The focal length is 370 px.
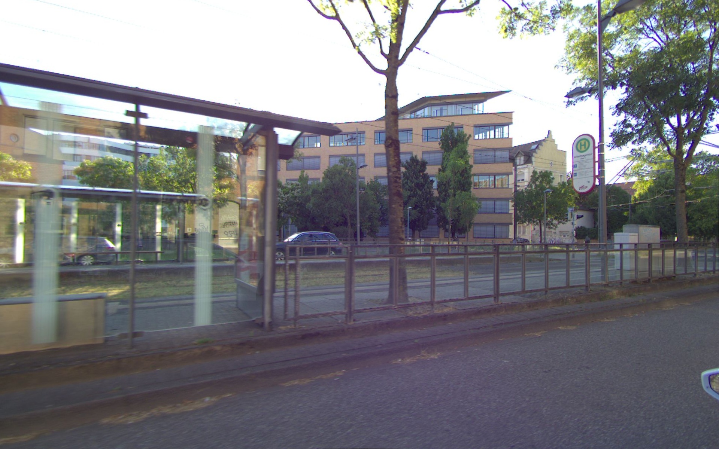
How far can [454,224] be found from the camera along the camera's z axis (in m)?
45.9

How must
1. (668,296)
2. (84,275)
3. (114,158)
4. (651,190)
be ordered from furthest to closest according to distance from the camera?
1. (651,190)
2. (114,158)
3. (84,275)
4. (668,296)

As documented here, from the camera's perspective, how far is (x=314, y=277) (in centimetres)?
1154

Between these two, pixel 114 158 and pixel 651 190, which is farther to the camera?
pixel 651 190

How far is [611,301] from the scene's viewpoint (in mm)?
7407

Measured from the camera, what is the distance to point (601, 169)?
28.4 feet

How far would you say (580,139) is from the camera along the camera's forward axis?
892 cm

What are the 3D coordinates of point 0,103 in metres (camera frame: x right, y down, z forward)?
(-4.18, -1.38, 4.27)

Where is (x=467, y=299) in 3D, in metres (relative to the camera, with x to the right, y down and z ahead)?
(1.80, 1.19, 6.33)

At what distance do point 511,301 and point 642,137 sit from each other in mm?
12495

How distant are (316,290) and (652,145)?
12.5 m

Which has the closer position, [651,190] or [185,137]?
[185,137]

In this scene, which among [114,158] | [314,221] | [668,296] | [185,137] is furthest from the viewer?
[314,221]

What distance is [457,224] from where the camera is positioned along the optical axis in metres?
48.4

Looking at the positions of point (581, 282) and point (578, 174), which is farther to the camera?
point (578, 174)

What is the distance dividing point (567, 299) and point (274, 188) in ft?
19.7

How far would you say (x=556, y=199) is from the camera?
4182cm

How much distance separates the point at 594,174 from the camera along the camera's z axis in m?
8.64

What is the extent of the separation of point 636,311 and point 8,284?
14.9 metres

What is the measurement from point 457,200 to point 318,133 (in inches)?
1417

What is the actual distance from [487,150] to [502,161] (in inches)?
104

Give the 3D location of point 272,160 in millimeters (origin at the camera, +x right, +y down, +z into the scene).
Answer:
(-1050, -747, 4313)

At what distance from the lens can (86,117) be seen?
458 cm
